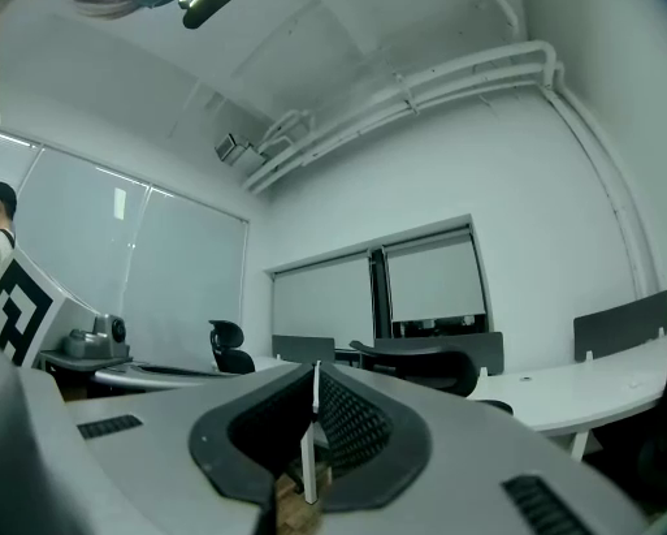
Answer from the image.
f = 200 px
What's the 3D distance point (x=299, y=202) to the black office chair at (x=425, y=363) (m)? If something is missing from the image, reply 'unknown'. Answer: 2.11 metres.
